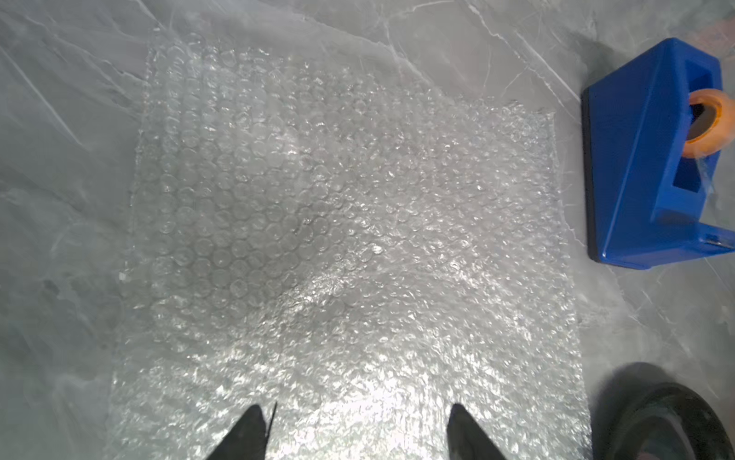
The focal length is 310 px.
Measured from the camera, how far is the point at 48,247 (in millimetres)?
150

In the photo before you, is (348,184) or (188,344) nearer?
(188,344)

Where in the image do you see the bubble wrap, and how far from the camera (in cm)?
(341, 205), 19.7 cm

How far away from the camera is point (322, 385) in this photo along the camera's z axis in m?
0.17

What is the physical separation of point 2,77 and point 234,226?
13.0 cm

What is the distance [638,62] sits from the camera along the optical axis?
0.812ft

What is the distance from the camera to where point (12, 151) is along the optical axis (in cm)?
15.3

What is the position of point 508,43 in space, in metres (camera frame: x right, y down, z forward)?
(0.122, -0.151, 0.274)

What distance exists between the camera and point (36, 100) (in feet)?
0.53

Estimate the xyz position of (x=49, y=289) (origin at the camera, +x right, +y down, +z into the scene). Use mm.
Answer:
(-153, 27, 147)

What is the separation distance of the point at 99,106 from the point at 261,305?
0.435 feet

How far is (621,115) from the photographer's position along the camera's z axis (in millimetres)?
255

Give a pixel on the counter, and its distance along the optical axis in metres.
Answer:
(30, 110), 0.159 metres

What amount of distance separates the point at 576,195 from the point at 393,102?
17.9 centimetres

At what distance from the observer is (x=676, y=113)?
0.726 ft

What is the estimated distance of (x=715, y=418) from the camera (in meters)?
0.25

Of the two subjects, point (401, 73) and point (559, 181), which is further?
point (559, 181)

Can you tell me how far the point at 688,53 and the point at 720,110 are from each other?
0.05 metres

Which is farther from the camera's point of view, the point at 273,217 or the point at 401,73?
the point at 401,73
